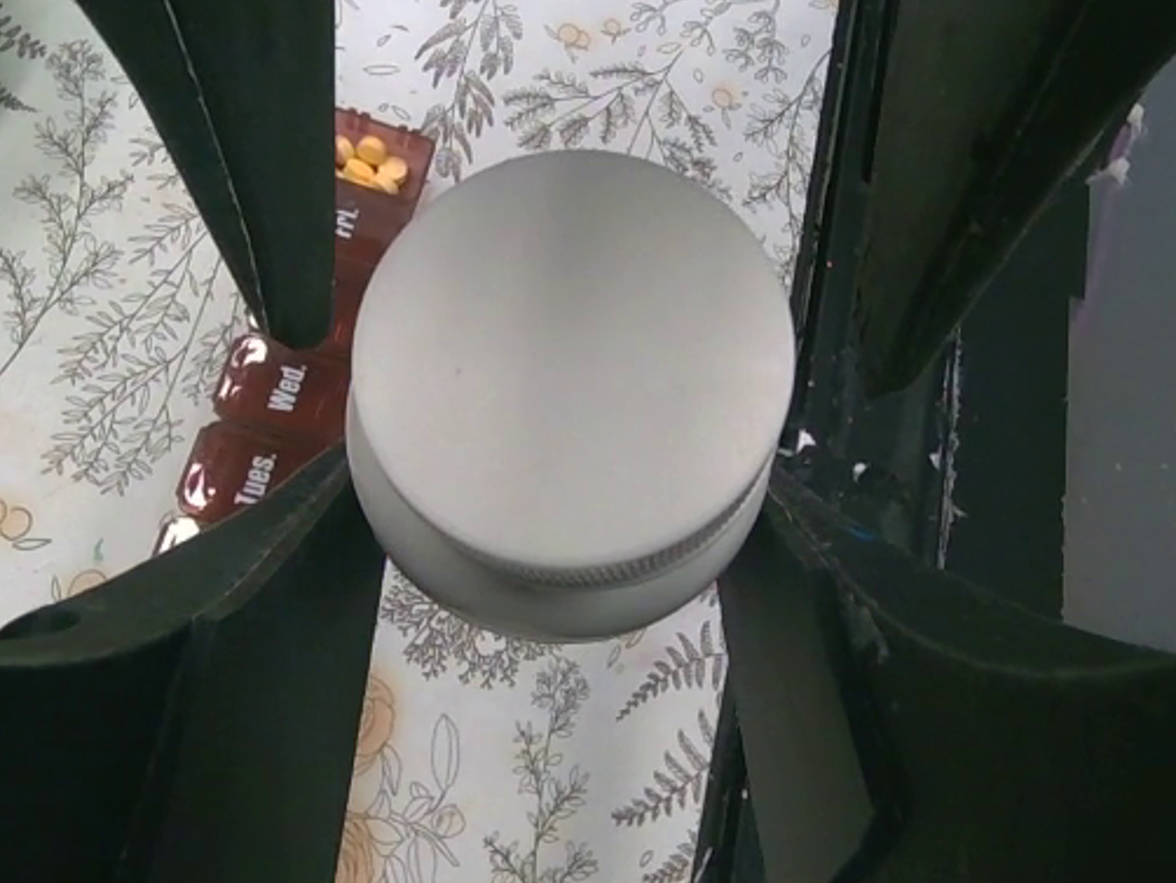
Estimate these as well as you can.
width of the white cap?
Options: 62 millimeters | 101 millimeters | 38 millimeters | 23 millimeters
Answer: 38 millimeters
